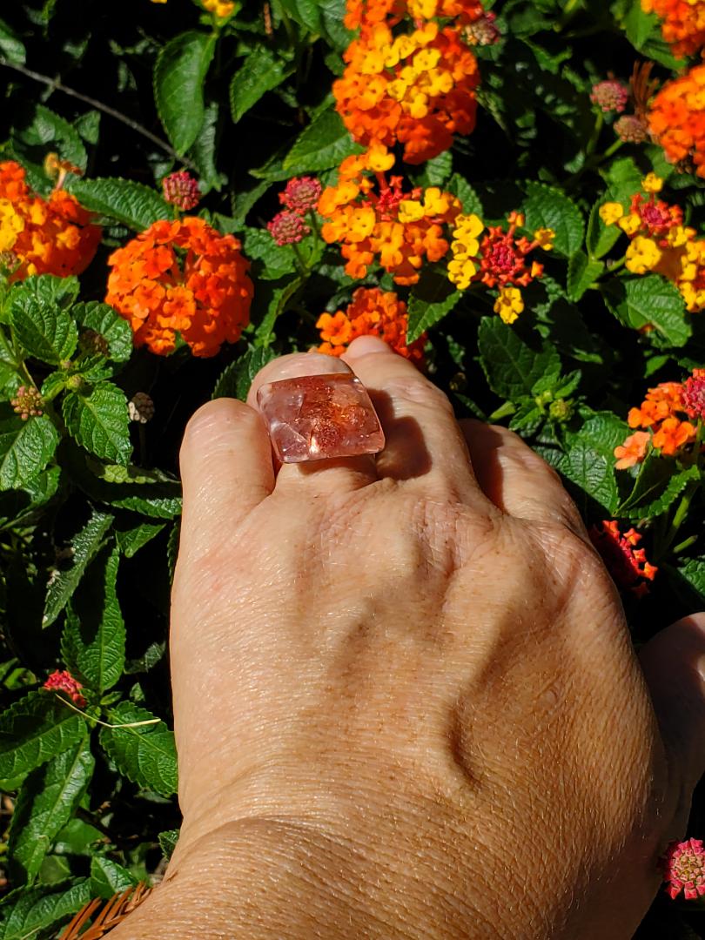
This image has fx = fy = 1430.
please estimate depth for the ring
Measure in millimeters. approximately 282 millimetres
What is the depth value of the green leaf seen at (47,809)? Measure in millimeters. approximately 336 millimetres
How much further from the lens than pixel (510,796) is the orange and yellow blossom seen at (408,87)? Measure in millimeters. approximately 76 millimetres
